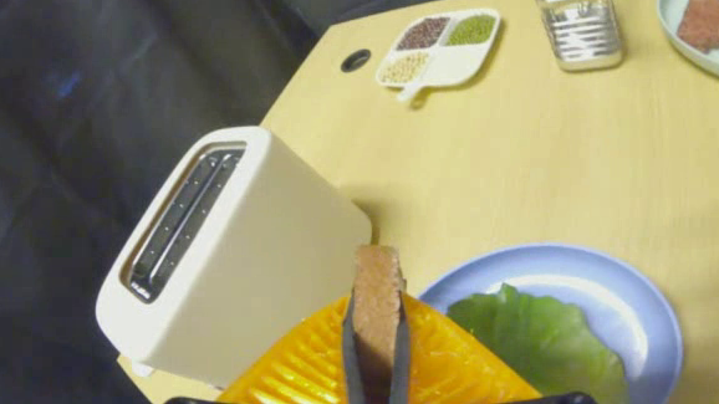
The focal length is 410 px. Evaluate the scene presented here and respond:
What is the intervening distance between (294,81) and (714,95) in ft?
2.14

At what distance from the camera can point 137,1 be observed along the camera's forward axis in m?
0.60

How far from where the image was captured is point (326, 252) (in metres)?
0.33

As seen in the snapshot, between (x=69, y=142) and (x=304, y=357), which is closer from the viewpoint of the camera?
(x=304, y=357)

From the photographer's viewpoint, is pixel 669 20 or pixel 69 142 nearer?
pixel 669 20

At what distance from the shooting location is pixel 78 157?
1.940 ft

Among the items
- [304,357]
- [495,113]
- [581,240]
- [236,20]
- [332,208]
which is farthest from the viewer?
[236,20]

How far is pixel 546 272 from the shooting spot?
26.8 cm

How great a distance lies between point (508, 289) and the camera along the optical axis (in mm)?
266

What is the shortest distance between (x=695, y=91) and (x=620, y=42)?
0.319 feet

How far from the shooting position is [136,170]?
669mm

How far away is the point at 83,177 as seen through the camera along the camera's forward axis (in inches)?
23.74

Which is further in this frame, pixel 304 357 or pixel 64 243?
pixel 64 243

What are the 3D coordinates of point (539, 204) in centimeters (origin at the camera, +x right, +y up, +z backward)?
(14.9, -0.6, -31.9)

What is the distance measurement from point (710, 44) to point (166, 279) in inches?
20.56

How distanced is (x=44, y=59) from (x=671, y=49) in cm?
91.0

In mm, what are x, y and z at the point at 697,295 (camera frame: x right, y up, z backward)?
(226, -86, -202)

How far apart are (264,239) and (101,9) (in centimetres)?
64.7

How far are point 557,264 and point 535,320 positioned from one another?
52 millimetres

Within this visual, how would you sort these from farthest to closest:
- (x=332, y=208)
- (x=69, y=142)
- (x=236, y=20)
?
1. (x=236, y=20)
2. (x=69, y=142)
3. (x=332, y=208)

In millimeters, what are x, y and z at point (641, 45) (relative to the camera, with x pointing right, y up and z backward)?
(303, 181, -330)

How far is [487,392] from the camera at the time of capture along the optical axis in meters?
0.09

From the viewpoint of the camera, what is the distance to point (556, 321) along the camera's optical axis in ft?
0.77
